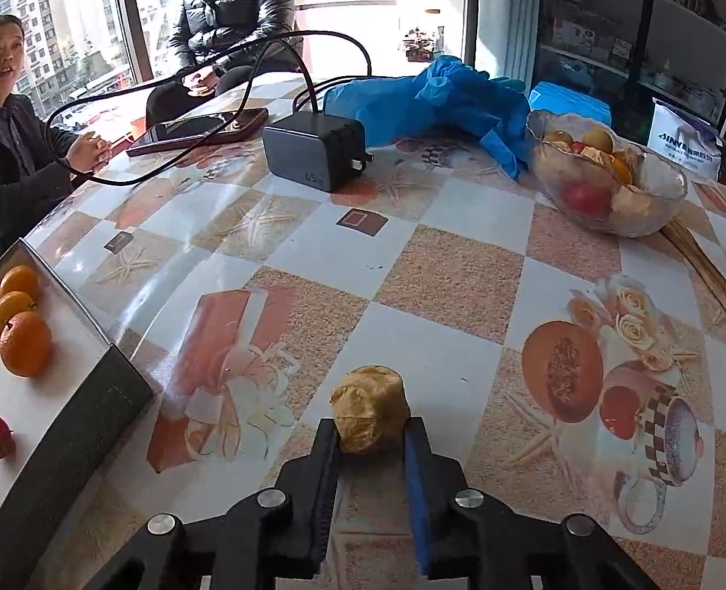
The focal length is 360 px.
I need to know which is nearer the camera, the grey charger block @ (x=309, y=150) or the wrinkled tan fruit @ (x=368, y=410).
The wrinkled tan fruit.

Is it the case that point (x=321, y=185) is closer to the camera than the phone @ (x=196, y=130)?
yes

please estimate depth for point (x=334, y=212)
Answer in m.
Point (x=334, y=212) sits about 0.219m away.

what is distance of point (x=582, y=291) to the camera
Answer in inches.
Maybe 6.7in.

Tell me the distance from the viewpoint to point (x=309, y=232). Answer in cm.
It's about 20.7cm away.

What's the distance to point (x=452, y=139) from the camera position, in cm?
Its depth is about 29.3cm.

